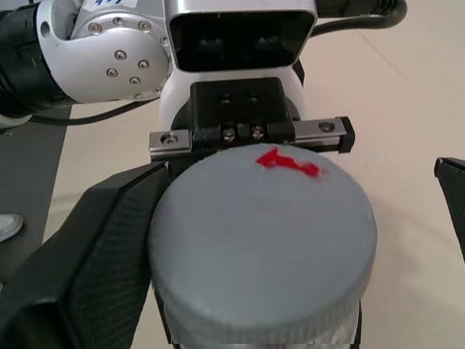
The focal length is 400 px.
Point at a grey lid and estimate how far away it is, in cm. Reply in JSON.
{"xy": [262, 253], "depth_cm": 7.7}
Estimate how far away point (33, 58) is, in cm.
19.7
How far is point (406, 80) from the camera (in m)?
0.492
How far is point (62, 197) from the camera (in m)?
0.323
